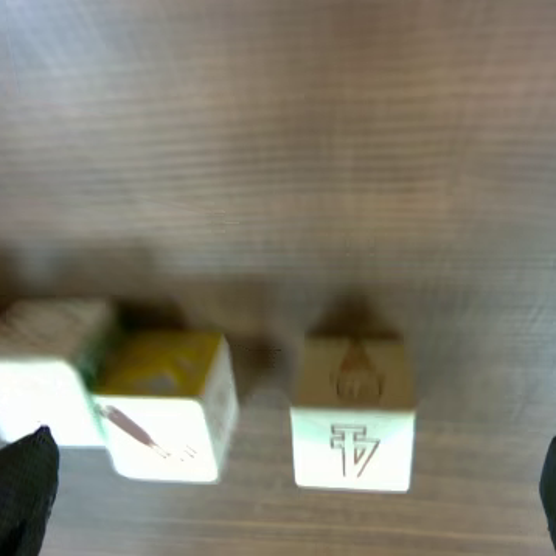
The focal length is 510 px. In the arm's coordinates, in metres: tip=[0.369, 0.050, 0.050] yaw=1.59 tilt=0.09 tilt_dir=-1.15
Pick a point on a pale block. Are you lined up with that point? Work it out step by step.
Pale block: at (354, 385)
Where the gripper would land: (316, 305)
Error right in the image ≈ 0.012 m
Error up in the image ≈ -0.013 m
Image right, in the arm's axes = (cos(yaw), sin(yaw)) = (cos(1.59), sin(1.59)) = (-0.019, 1.000)
Image up, in the arm's axes = (-sin(yaw), cos(yaw)) = (-1.000, -0.019)
Move = error right * image right + error up * image up = 0.012 * (-0.019, 1.000) + (-0.013) * (-1.000, -0.019) = (0.013, 0.012) m
New position = tip + move = (0.369, 0.050) + (0.013, 0.012) = (0.382, 0.062) m
Length of the move = sqrt(0.013^2 + 0.012^2) = 0.018 m
Lined up (within 0.02 m)? 0.018 < 0.02, so yes
